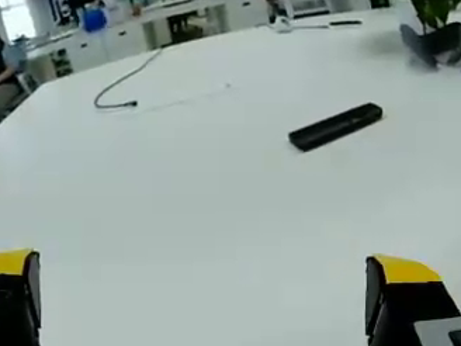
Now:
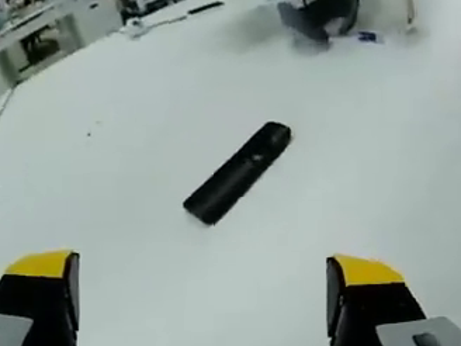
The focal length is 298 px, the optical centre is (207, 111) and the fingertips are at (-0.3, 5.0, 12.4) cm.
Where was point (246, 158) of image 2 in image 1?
[345, 119]
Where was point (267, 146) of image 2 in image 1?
[363, 117]
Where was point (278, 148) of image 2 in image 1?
[371, 120]
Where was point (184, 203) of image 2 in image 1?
[290, 134]
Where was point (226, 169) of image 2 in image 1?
[328, 122]
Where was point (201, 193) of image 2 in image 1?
[304, 131]
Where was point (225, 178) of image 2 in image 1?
[325, 127]
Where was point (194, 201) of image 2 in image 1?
[297, 135]
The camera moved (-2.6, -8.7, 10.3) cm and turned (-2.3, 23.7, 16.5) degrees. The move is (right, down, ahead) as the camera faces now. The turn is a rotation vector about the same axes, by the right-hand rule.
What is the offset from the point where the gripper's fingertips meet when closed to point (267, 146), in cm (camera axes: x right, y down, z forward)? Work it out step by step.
In image 1: (363, 117)
Lens distortion: too large to triangulate
Depth ≈ 33.0 cm
Right of the camera ≈ 6.9 cm
Down from the camera ≈ 4.0 cm
Offset = (right, down, depth) - fingertips = (6.9, 4.0, 33.0) - (-0.3, 5.0, 12.4) = (7.2, -1.0, 20.6) cm
Is that point where the fingertips would close? no
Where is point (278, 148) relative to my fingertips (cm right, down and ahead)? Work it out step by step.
In image 1: (371, 120)
Lens distortion: too large to triangulate
Depth ≈ 33.3 cm
Right of the camera ≈ 8.2 cm
Down from the camera ≈ 4.2 cm
Offset = (right, down, depth) - fingertips = (8.2, 4.2, 33.3) - (-0.3, 5.0, 12.4) = (8.5, -0.8, 20.9) cm
Is that point where the fingertips would close? no
